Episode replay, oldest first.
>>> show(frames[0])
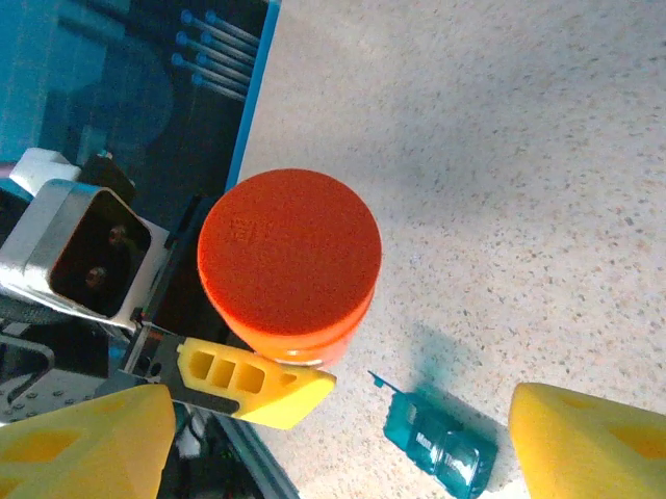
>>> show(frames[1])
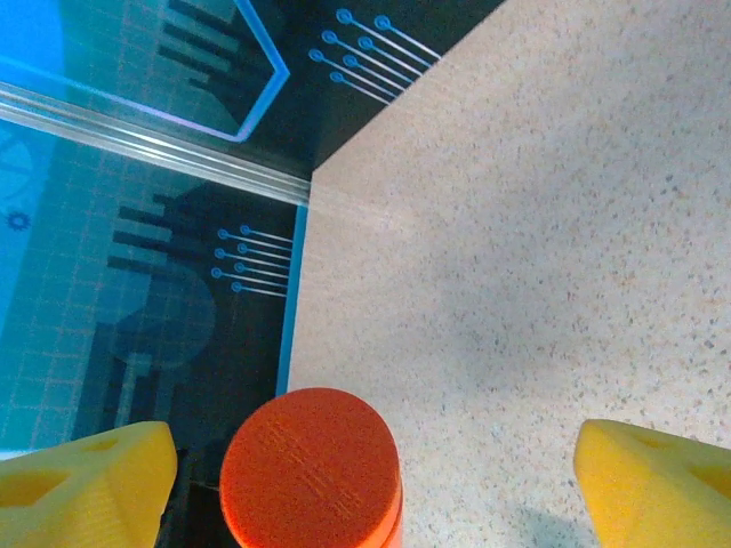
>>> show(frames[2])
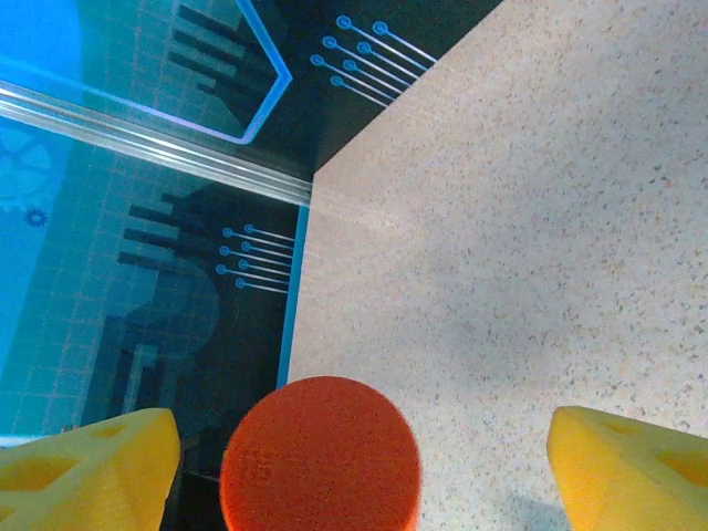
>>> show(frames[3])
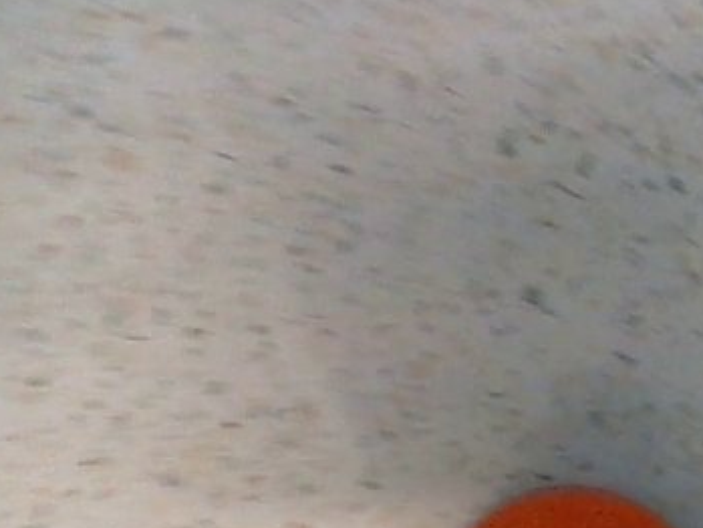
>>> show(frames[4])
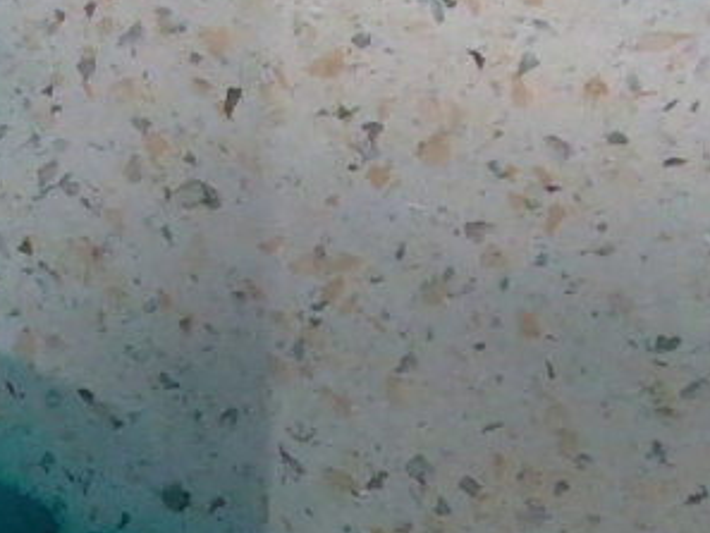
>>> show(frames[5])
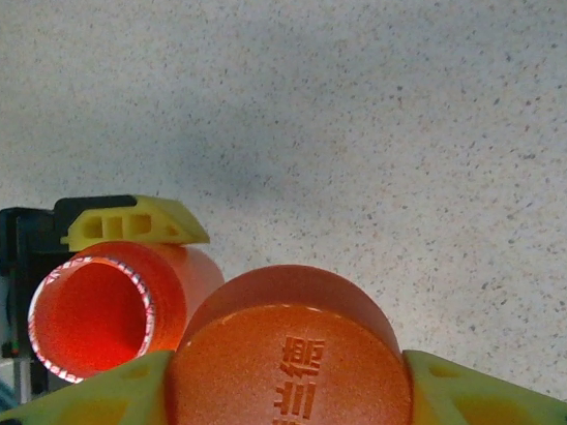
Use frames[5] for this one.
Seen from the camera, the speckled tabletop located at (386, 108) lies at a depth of 331 mm.
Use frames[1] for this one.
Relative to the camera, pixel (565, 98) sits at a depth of 362 mm.
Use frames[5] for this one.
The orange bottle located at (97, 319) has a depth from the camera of 147 mm.
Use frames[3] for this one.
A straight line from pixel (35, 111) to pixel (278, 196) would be 66 mm long.
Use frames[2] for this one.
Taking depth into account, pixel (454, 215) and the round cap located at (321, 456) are 372 mm apart.
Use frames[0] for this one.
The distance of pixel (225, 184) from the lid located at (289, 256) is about 736 mm.
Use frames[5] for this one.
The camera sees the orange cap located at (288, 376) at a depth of 79 mm.
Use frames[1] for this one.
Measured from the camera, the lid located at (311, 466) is 123 mm away.
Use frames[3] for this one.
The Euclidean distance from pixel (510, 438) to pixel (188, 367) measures 69 mm.
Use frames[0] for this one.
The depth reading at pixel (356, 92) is 478 mm.
